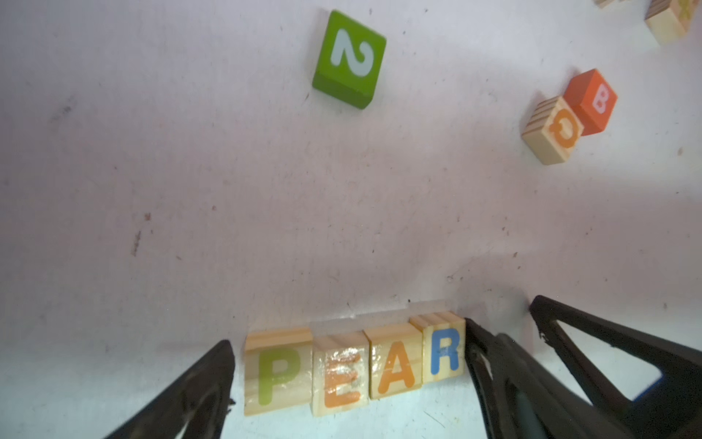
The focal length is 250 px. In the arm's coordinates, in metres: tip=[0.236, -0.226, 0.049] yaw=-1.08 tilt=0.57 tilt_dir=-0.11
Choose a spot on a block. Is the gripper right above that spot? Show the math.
Block: pixel (276, 351)
Where the gripper would land: (327, 316)
Offset right in the picture: about -0.027 m
Offset up in the picture: about -0.006 m
Picture right, in the arm's axes = (cos(yaw), sin(yaw)) = (cos(-1.08), sin(-1.08)) = (0.471, -0.882)
Picture up, in the arm's axes = (-sin(yaw), cos(yaw)) = (0.882, 0.471)
Move = offset right * picture right + offset up * picture up = -0.027 * (0.471, -0.882) + (-0.006) * (0.882, 0.471) = (-0.018, 0.021) m
New position = tip + move = (0.236, -0.226) + (-0.018, 0.021) = (0.218, -0.205) m
Length of the move = sqrt((-0.018)^2 + 0.021^2) = 0.028 m
Lined up (within 0.02 m)? 0.028 >= 0.02, so no
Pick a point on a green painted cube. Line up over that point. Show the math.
Green painted cube: pixel (347, 74)
Where the gripper would land: (327, 316)
Offset right in the picture: about 0.005 m
Offset up in the picture: about 0.113 m
Picture right, in the arm's axes = (cos(yaw), sin(yaw)) = (cos(-1.08), sin(-1.08)) = (0.471, -0.882)
Picture up, in the arm's axes = (-sin(yaw), cos(yaw)) = (0.882, 0.471)
Move = offset right * picture right + offset up * picture up = 0.005 * (0.471, -0.882) + 0.113 * (0.882, 0.471) = (0.102, 0.049) m
New position = tip + move = (0.236, -0.226) + (0.102, 0.049) = (0.338, -0.177) m
Length of the move = sqrt(0.102^2 + 0.049^2) = 0.113 m
Lined up before the move (within 0.02 m)? 0.113 >= 0.02, so no
